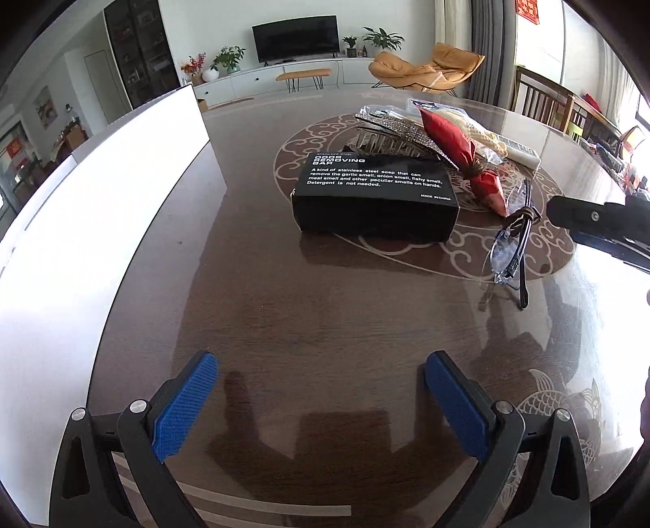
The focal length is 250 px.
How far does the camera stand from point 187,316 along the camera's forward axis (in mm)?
159

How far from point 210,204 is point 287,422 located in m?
0.213

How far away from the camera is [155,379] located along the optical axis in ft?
0.438

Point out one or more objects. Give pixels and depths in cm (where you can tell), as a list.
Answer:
- white container (102, 195)
- black box (376, 195): 14.7 cm
- rhinestone hair clip (390, 130): 17.3 cm
- dark glass-topped table (325, 325)
- red pouch (467, 159): 16.3 cm

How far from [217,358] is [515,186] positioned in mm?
346

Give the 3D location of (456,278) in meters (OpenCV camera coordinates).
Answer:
(0.096, -0.001, 0.156)

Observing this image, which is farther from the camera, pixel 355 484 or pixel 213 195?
pixel 213 195

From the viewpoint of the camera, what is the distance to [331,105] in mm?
385

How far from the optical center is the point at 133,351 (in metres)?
0.146

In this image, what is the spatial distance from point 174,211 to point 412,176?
0.238m

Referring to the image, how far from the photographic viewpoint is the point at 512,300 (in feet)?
0.462

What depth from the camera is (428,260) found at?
0.167m

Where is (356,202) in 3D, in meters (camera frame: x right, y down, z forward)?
(0.024, -0.049, 0.151)

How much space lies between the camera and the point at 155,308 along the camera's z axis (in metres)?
0.166

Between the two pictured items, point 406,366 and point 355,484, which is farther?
point 406,366

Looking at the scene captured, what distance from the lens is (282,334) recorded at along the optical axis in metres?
0.147

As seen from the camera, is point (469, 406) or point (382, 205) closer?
point (469, 406)

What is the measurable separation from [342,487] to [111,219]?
0.833 ft
